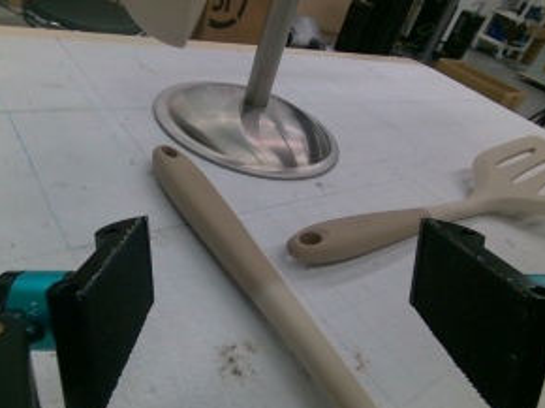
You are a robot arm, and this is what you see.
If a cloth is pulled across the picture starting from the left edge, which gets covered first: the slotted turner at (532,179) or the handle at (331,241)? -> The handle
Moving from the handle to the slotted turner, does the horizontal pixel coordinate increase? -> Yes
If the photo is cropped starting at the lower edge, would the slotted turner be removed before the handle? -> No
